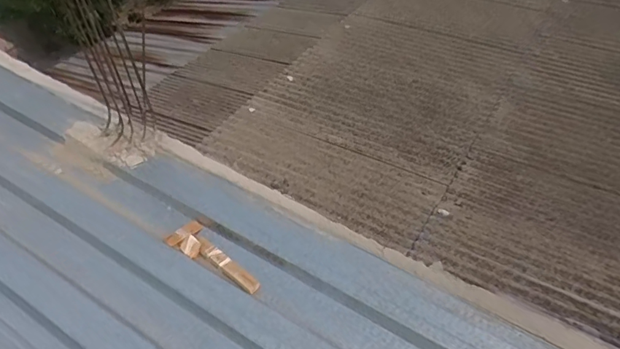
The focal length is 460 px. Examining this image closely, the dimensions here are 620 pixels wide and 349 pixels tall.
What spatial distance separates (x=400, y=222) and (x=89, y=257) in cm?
165.4

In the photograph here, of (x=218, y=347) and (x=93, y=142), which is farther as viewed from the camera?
(x=93, y=142)

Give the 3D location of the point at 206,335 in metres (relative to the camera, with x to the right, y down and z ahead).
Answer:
(-0.361, 0.560, 1.607)

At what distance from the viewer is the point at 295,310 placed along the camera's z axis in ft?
5.51

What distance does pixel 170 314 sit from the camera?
1.67 meters

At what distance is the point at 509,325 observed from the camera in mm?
1630

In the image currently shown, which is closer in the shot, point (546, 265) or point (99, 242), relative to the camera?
point (99, 242)

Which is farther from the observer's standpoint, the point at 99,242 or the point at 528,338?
the point at 99,242

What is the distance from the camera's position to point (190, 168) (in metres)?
2.21

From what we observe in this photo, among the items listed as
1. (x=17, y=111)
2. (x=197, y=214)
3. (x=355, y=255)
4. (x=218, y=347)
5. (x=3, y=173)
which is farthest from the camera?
(x=17, y=111)

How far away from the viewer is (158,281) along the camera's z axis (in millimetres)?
1770

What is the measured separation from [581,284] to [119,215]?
2.25 metres

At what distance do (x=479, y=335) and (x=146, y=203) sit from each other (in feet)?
4.81

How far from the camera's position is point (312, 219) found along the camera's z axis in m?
1.97

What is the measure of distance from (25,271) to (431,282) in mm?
1574

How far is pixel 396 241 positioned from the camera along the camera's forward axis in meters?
2.61

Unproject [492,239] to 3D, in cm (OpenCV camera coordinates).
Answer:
(101.2, 35.9, 255.3)

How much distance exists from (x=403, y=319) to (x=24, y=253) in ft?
5.03

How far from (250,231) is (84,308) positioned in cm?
67.3

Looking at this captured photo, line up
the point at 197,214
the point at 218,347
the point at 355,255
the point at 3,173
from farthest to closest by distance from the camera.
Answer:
the point at 3,173, the point at 197,214, the point at 355,255, the point at 218,347

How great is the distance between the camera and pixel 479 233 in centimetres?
258.5

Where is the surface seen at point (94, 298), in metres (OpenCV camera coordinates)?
(-0.811, 0.467, 1.730)

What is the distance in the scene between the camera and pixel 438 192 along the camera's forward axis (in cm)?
288.7
